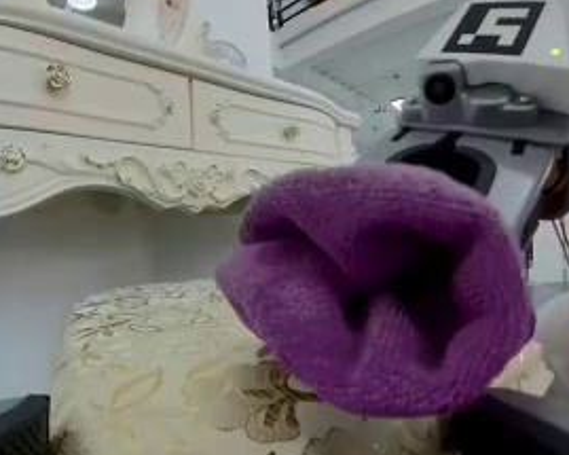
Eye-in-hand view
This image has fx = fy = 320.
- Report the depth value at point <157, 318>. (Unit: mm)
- About 192 millimeters
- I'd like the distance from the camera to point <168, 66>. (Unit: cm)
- About 42.8 centimeters
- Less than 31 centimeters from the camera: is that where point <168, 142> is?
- No
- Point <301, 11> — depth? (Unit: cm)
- About 333.1 centimeters
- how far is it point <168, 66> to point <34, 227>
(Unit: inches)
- About 19.2 inches
